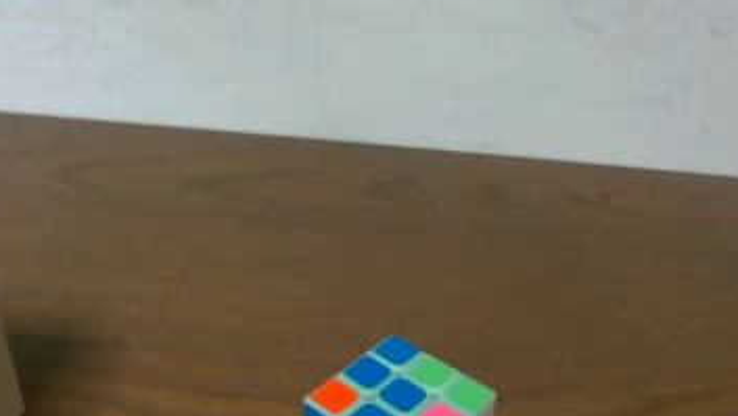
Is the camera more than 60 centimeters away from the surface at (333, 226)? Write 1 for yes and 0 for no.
0
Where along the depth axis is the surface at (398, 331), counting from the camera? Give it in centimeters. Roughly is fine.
Looks like 39 centimeters.
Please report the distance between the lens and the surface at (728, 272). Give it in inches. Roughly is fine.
The camera is 18 inches from the surface at (728, 272).
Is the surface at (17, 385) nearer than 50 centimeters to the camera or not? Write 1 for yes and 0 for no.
1
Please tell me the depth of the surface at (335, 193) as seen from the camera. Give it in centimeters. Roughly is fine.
53 centimeters from the camera.
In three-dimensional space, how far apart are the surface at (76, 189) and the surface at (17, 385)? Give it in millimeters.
They're about 227 millimeters apart.
